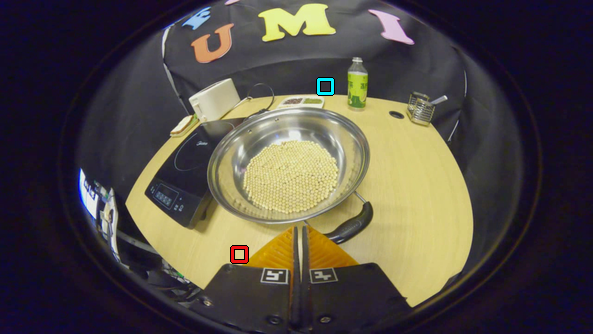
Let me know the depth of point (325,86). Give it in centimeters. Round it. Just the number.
64
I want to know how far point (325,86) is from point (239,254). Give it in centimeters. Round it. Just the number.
82
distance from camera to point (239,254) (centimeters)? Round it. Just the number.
19
